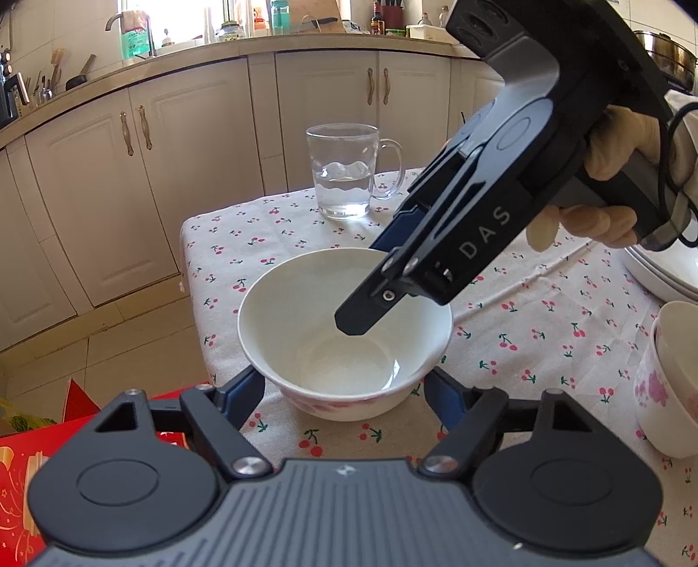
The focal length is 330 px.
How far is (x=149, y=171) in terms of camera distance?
0.816 m

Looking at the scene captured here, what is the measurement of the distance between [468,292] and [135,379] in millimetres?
1010

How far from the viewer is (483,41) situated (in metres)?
0.118

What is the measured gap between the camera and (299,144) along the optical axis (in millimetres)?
1021

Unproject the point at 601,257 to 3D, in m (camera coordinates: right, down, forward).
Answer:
(0.309, -0.043, 0.301)

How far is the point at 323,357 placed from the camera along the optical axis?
19.2 centimetres

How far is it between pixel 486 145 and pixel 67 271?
1.222 m

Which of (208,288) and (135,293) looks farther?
(135,293)

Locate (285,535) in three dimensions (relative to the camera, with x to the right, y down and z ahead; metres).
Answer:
(-0.009, 0.037, 0.038)

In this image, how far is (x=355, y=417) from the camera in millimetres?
142

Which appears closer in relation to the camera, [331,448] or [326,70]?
[331,448]

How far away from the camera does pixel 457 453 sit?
6.2 cm

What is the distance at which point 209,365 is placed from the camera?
0.208m

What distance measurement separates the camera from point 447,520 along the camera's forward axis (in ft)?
0.135

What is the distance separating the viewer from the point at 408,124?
117.0cm

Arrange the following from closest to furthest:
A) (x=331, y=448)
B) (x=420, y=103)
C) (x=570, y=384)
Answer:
1. (x=331, y=448)
2. (x=570, y=384)
3. (x=420, y=103)

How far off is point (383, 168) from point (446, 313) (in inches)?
47.49

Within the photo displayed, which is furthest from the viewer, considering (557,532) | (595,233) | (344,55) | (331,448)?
(344,55)

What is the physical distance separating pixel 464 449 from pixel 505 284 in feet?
0.769

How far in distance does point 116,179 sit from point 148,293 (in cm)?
43.5

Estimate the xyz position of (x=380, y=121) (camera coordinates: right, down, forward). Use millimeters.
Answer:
(133, -651, 1109)

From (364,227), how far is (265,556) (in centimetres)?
32.8

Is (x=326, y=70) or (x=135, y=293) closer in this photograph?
(x=326, y=70)
